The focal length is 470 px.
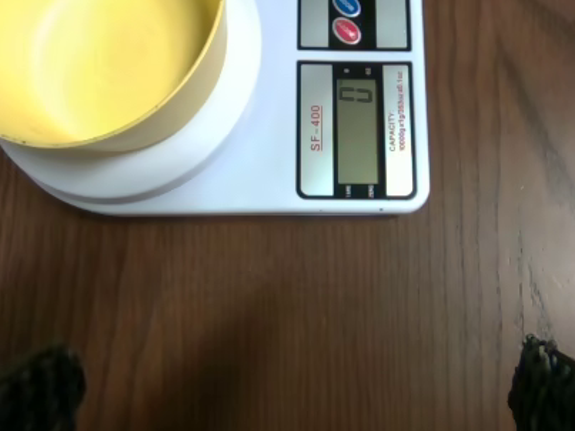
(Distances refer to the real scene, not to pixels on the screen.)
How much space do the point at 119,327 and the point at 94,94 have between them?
114 mm

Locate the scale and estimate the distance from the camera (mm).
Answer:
[270, 166], 216 mm

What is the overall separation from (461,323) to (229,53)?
0.160 meters

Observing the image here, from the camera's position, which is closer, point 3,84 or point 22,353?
point 3,84

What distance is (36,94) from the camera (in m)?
0.214

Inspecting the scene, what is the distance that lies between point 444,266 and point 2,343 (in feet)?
0.749

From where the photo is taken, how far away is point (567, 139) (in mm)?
221

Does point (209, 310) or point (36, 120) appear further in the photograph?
point (209, 310)

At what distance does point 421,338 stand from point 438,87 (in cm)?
12.5

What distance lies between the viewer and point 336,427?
8.38 inches

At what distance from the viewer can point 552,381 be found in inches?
3.30

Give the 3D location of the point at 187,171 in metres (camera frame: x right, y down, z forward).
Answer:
(-0.044, -0.019, 0.207)

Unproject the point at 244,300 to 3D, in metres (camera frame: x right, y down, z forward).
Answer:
(-0.021, 0.042, 0.229)

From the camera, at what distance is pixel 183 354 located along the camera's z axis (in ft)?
0.750

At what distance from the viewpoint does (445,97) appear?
23.2 cm

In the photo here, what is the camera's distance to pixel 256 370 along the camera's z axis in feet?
0.730

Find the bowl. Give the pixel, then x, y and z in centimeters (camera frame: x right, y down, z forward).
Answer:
[76,37], at (-10.0, -8.4, 21.9)

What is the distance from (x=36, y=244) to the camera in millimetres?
251

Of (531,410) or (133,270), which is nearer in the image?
(531,410)
